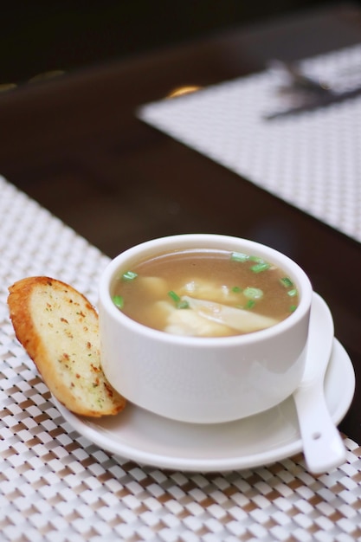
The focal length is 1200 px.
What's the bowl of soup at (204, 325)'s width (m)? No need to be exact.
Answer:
approximately 0.10 m
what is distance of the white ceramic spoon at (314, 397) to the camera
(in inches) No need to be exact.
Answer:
approximately 24 in
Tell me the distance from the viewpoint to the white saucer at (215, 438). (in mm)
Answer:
approximately 609 mm
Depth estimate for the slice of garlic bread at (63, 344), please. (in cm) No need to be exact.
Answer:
approximately 64 cm
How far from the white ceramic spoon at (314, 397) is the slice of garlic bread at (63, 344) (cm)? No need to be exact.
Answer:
approximately 14 cm
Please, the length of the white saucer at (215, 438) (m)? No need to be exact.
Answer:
approximately 0.14 m
